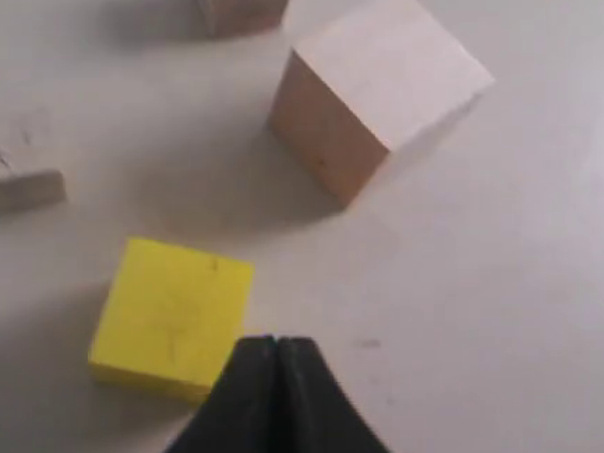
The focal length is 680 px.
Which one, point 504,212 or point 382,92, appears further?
point 504,212

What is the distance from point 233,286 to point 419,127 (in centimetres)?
11.7

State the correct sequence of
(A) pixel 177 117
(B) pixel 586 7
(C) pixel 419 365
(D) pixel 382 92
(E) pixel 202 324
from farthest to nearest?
(B) pixel 586 7 > (A) pixel 177 117 > (C) pixel 419 365 > (D) pixel 382 92 > (E) pixel 202 324

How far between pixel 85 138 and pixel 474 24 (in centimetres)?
28.1

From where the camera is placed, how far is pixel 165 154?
1.325ft

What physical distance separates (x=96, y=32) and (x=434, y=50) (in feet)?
0.710

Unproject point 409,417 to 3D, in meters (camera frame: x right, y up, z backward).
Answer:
(0.057, -0.101, -0.372)

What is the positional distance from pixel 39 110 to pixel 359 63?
0.171 m

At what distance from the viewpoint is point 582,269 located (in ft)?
1.407

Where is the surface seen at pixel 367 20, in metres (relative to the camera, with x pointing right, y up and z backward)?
(0.033, 0.105, -0.347)

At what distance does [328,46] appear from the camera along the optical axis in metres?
0.339

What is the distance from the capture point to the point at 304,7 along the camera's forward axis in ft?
1.533

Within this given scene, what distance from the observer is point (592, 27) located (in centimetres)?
51.1

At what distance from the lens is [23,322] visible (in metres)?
0.350

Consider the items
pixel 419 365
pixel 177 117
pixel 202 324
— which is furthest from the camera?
pixel 177 117

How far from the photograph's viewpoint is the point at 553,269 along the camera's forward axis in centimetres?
42.5

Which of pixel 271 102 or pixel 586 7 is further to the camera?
pixel 586 7

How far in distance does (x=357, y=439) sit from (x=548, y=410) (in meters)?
0.339

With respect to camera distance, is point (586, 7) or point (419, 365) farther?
point (586, 7)

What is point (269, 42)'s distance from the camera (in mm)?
451

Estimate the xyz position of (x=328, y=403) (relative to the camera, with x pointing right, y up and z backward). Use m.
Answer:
(0.004, -0.024, -0.093)

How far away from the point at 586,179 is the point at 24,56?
364 millimetres

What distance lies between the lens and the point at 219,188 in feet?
1.318
